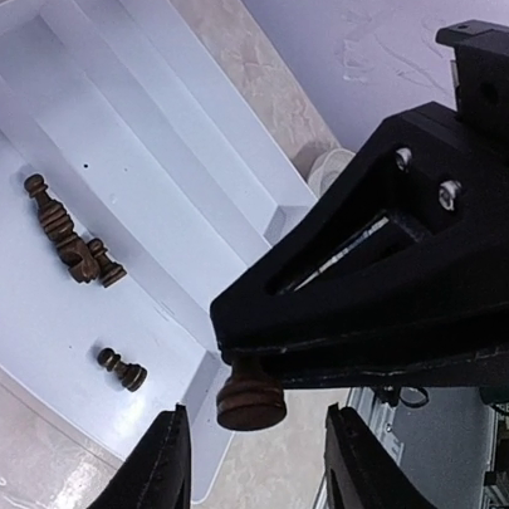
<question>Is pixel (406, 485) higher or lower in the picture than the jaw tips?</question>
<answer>Pixel (406, 485) is lower in the picture.</answer>
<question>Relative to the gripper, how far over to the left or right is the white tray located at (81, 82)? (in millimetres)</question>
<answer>Around 113 mm to the left.</answer>
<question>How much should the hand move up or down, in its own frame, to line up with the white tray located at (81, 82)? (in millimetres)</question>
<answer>The up/down offset of the white tray located at (81, 82) from the tool axis, in gripper coordinates, is 42 mm up.</answer>
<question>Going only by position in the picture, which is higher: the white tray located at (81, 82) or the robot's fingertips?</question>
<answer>In the picture, the white tray located at (81, 82) appears higher than the robot's fingertips.</answer>
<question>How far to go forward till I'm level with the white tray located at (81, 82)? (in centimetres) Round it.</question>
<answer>The white tray located at (81, 82) is 22 cm ahead.</answer>
